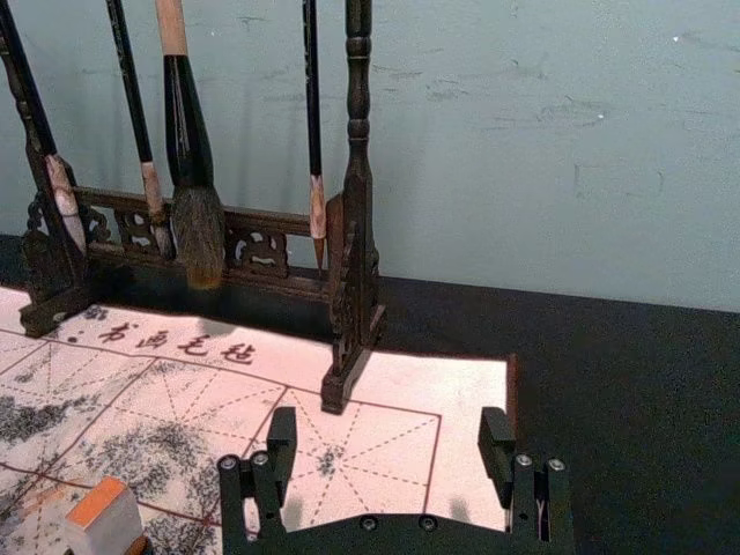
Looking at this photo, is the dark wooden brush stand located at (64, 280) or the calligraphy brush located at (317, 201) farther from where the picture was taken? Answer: dark wooden brush stand
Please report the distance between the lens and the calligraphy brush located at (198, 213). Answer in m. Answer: 0.274
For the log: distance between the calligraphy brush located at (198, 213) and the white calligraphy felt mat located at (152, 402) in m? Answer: 0.124
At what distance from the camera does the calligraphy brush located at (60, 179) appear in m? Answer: 0.320
